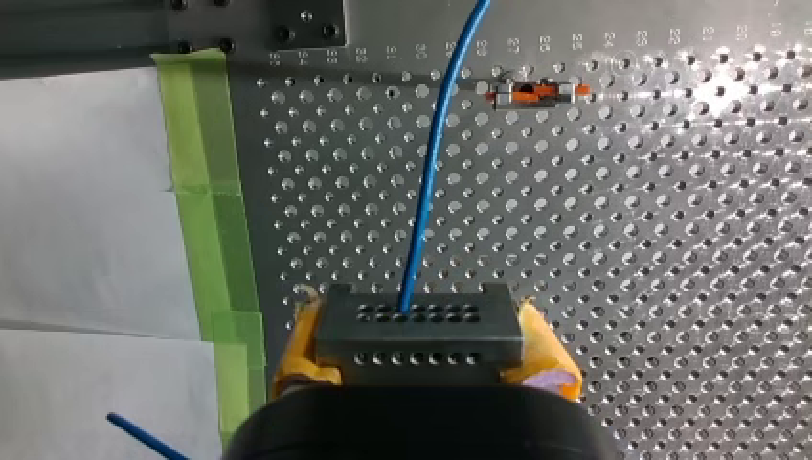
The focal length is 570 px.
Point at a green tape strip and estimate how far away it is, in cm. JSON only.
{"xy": [196, 96], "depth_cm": 40.5}
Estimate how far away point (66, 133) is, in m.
0.424
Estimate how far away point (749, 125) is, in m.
0.375
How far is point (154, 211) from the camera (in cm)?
43.3
